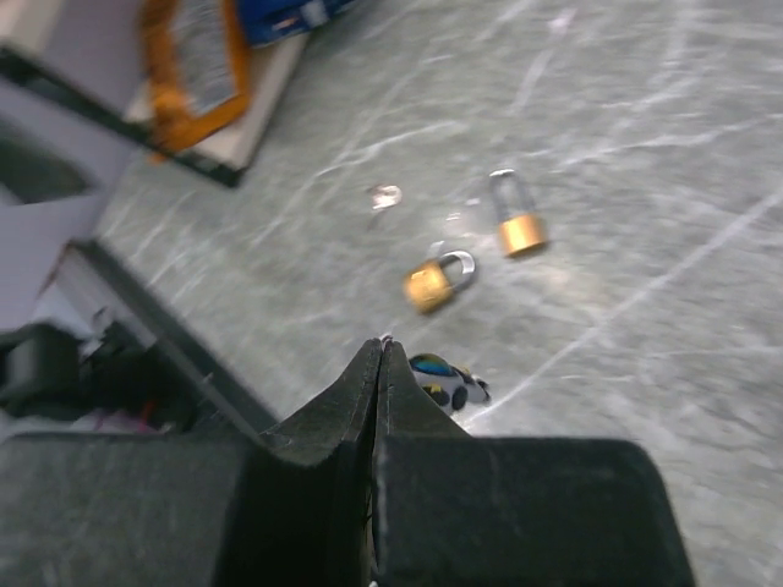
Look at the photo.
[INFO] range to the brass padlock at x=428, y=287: 38.5cm.
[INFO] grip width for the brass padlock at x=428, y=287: 3.6cm.
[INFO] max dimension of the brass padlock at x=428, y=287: 6.1cm.
